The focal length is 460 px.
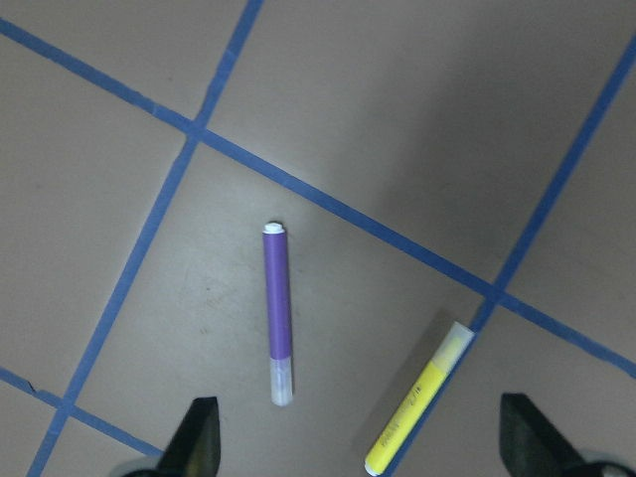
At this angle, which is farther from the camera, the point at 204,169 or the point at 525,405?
the point at 204,169

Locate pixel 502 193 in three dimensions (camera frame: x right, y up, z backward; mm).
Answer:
(129, 33, -327)

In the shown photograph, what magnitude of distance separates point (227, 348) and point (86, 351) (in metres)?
0.108

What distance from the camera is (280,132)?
324 millimetres

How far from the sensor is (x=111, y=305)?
1.136 feet

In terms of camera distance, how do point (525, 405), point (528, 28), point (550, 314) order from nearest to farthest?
point (525, 405) → point (528, 28) → point (550, 314)

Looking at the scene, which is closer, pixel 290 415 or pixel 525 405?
pixel 525 405

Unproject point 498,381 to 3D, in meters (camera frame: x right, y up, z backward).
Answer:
(0.134, -0.106, -0.348)

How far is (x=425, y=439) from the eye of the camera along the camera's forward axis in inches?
14.03

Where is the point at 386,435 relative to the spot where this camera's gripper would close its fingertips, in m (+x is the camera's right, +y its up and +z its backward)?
(0.037, -0.090, -0.187)

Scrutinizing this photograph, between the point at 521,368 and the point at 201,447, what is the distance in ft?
0.954

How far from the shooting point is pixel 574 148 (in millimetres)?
321

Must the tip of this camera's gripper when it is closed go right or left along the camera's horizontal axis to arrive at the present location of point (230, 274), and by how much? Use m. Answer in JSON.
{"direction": "left", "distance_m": 0.080}

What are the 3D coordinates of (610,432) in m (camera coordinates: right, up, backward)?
(0.223, -0.148, -0.353)

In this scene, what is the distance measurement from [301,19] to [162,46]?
0.319 ft

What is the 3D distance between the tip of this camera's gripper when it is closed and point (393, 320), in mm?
187

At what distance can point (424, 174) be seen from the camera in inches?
12.83

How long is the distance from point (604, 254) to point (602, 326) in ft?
0.177

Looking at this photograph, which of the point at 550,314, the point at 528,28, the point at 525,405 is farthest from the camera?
the point at 550,314

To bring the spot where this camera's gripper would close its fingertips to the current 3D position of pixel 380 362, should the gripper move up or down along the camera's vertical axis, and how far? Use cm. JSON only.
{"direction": "down", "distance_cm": 3.5}

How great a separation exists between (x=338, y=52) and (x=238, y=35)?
0.069 m

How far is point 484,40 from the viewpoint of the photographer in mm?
311

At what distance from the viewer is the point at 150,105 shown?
0.323m

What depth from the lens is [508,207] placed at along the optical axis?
1.077 ft

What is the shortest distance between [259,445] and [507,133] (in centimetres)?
29.7

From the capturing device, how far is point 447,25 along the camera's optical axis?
0.310m
